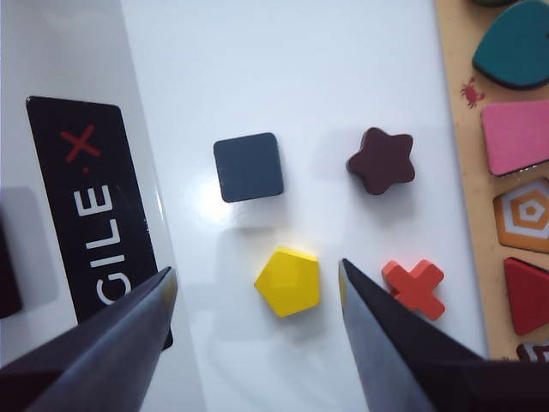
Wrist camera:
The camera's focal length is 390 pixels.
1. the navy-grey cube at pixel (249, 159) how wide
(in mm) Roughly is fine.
About 32 millimeters
